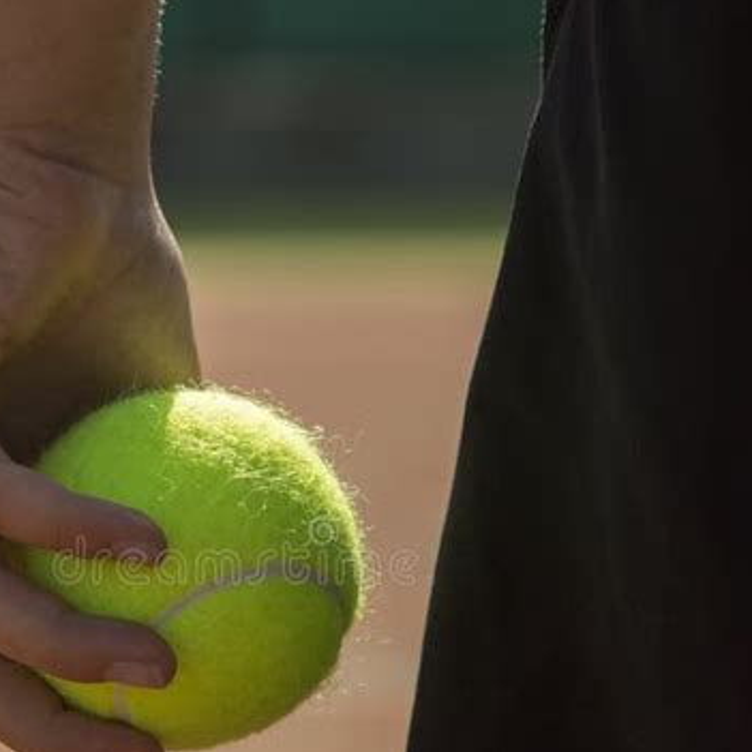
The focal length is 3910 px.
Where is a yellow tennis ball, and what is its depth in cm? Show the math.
Pixel: (219, 558)
Endpoints: (172, 390), (249, 733)
Apparent span = sqrt((249 - 172)**2 + (733 - 390)**2) = 352 px
Real span ~ 6.5 cm
Distance = focal length * real span / apparent span = 3910 * 6.5 / 352 = 72.2 cm
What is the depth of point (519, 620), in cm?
62.8
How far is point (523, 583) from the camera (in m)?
0.626
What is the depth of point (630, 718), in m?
0.611
